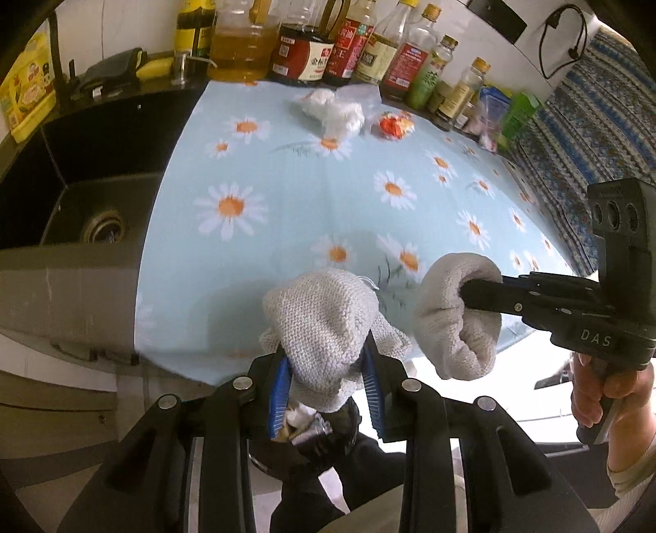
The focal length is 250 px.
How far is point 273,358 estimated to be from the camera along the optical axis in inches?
3.67

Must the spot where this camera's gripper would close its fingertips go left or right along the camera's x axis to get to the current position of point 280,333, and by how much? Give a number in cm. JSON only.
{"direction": "left", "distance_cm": 2.0}

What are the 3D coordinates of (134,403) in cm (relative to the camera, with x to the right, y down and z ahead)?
(-76.6, 50.7, 67.5)

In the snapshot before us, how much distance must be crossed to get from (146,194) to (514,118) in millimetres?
938

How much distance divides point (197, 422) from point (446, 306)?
129 mm

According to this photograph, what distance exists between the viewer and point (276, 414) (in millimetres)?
71

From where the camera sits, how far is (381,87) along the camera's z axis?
16.26 inches

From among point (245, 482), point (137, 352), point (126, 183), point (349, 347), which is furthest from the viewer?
point (126, 183)

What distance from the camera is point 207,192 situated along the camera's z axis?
20.6 cm

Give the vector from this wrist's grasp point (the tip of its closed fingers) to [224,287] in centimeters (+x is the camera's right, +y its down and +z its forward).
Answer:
(-7.7, -2.5, 4.5)

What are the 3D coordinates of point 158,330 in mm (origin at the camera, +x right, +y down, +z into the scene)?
(-121, 39, 146)

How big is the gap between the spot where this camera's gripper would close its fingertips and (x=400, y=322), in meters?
0.099

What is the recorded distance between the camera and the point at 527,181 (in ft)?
1.808

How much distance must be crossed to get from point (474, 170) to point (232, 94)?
1.497 feet

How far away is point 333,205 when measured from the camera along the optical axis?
0.798 ft

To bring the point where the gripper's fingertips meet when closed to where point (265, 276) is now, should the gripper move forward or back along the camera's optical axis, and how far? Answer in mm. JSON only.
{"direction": "forward", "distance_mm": 59}

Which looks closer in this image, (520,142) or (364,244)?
(364,244)

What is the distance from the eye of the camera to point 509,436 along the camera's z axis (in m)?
0.047

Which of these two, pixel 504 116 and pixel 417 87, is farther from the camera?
pixel 504 116

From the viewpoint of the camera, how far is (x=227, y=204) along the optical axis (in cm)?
20.7

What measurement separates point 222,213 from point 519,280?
0.238m

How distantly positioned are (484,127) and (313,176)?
0.529 m

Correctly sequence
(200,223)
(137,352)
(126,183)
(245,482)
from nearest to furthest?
(245,482) → (137,352) → (200,223) → (126,183)

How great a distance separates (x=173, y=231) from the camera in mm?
179

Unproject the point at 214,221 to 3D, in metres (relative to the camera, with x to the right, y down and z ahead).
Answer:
(-0.098, -0.045, 0.195)

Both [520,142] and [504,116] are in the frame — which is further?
[520,142]

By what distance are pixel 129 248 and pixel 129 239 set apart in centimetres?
2.0
